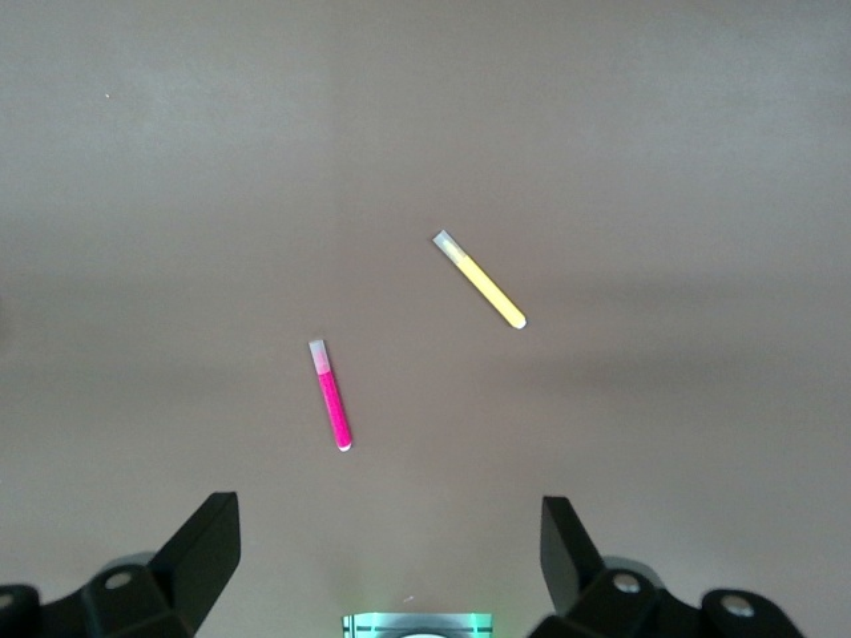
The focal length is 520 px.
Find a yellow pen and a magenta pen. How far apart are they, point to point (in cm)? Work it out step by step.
Yellow pen: at (447, 245), depth ≈ 52.4 cm
Magenta pen: at (317, 346), depth ≈ 55.8 cm
Gap across the image ≈ 17.4 cm
Depth gap = 55.8 − 52.4 = 3.4 cm
Straight-line distance = √(gap across the image² + depth gap²) = √(17.4² + 3.4²) = 17.7 cm
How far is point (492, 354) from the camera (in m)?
0.562
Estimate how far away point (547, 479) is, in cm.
60.6
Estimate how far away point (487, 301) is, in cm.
54.5
